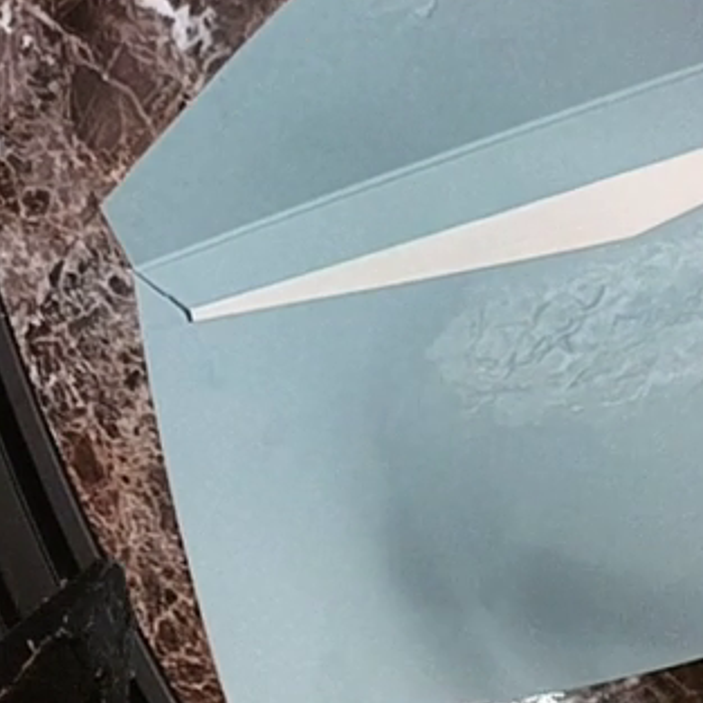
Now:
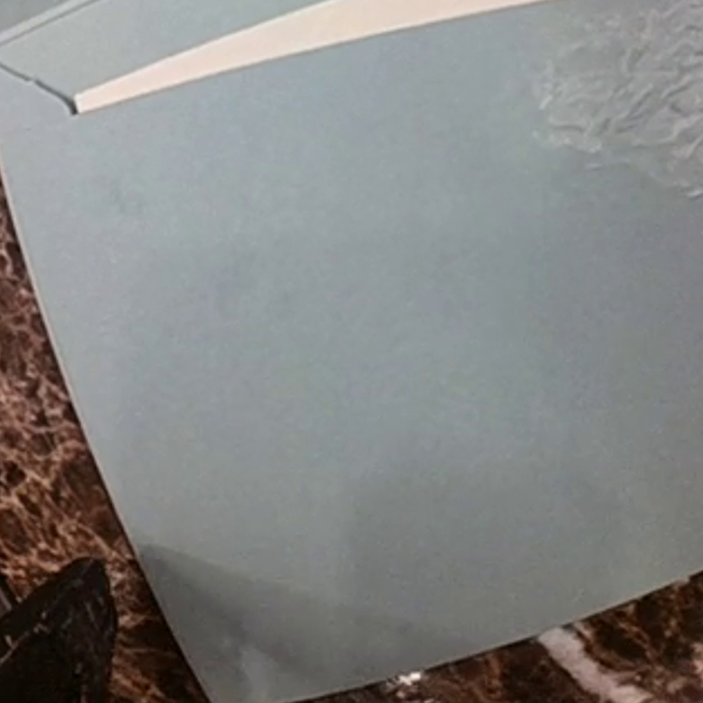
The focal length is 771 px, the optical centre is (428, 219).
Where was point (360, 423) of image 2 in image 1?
[385, 561]
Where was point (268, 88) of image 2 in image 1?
[314, 344]
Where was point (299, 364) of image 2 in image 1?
[345, 523]
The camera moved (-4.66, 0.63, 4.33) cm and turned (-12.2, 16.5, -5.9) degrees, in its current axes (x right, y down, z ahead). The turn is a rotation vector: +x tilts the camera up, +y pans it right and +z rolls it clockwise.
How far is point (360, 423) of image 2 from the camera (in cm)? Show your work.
Same point in image 1: (385, 561)
Lens distortion: too large to triangulate
Depth: about 10.2 cm
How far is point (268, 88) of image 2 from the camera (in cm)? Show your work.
Same point in image 1: (314, 344)
Lens distortion: small
With the camera's turn undone = (314, 344) rotated by (12.2, -16.5, 5.9) degrees = (67, 156)
Parallax in x = 67 - 268 = -201 px
Pixels from centre = 67 - 428 = -361 px
Depth = (focal length * move right - pixels from centre * move ahead) / parallax = (771 * (-4.66) - (-361) * 4.33) / (-201) = (-3592.86 - (-1563.13)) / (-201) = -2029.73 / (-201) = 10.1 cm
